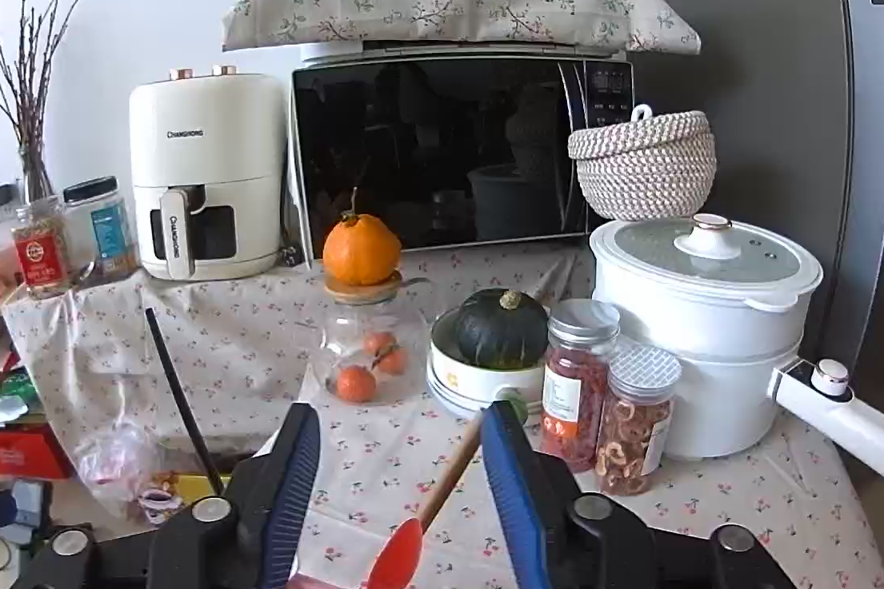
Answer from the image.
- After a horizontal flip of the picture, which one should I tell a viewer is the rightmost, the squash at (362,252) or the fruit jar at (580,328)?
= the squash
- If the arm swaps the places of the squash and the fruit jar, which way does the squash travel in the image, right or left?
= right
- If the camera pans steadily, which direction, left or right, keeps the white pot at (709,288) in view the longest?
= right
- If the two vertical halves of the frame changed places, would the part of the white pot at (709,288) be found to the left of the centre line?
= yes
